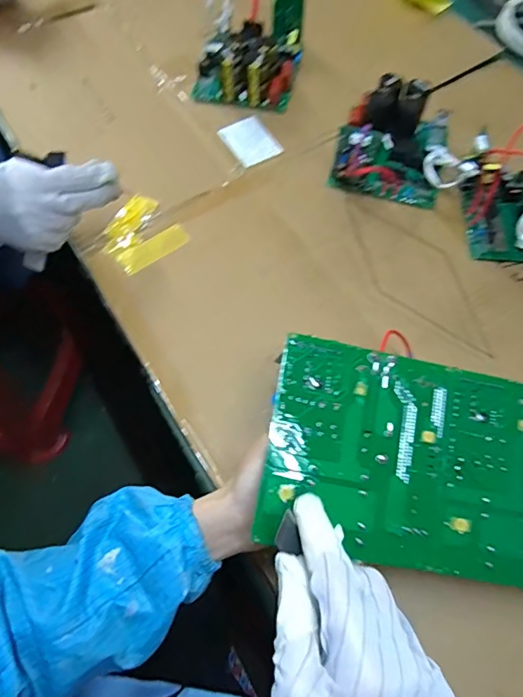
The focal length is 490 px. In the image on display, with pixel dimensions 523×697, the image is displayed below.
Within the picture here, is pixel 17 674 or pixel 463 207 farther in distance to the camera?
pixel 463 207

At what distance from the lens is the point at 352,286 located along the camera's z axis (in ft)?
1.638

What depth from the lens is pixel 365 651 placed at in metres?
0.226

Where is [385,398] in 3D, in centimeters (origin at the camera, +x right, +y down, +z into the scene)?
(8.6, 3.5, 34.0)

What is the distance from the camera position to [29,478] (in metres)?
1.136

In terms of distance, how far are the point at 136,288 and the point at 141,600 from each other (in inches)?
11.39

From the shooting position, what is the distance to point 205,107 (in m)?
0.620

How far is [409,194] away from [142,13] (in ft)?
1.613

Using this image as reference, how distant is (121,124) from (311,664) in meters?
0.595

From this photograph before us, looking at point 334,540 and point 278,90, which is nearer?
point 334,540

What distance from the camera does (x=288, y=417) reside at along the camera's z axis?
32.6cm

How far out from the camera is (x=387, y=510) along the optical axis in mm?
324

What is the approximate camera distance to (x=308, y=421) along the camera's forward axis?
12.92 inches

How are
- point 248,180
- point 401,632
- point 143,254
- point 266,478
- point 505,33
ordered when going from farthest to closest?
point 505,33 > point 248,180 > point 143,254 > point 266,478 > point 401,632

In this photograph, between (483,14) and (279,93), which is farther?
(483,14)

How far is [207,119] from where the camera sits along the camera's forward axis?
0.612 m

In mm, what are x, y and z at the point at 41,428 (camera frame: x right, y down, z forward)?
(-497, 180, 1111)

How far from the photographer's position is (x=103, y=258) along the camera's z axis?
0.505m

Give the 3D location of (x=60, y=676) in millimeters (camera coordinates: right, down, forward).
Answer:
(-130, 212, 319)

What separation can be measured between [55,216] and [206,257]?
5.77 inches

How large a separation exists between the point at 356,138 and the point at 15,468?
1.029 m

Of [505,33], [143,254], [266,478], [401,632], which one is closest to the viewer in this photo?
[401,632]

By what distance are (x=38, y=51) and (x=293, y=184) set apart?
1.358 ft
